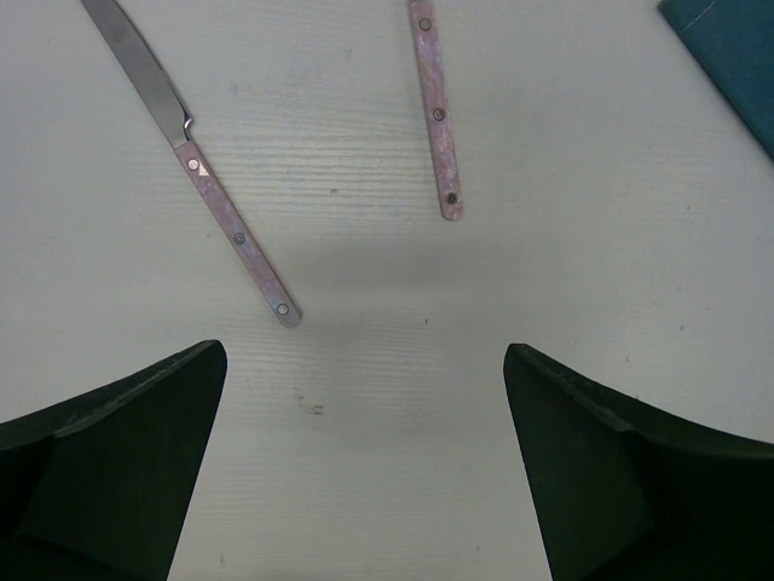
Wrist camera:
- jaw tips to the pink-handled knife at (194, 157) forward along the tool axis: 13.8 cm.
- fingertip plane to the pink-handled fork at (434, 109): 16.2 cm.
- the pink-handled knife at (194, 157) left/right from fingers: Left 9.7 cm.
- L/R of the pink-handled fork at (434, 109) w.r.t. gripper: Right.
